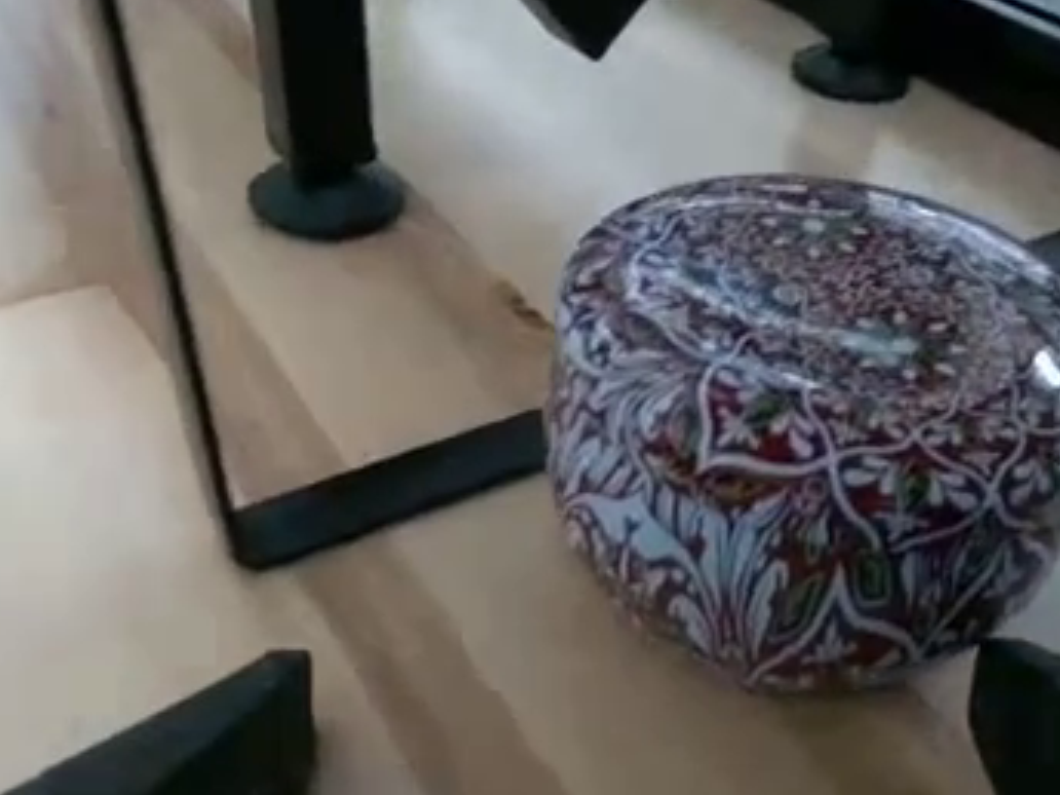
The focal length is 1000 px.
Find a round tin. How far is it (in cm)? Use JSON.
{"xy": [839, 423], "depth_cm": 9.0}
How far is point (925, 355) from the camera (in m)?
0.10
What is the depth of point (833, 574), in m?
0.09
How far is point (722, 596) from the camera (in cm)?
9.6
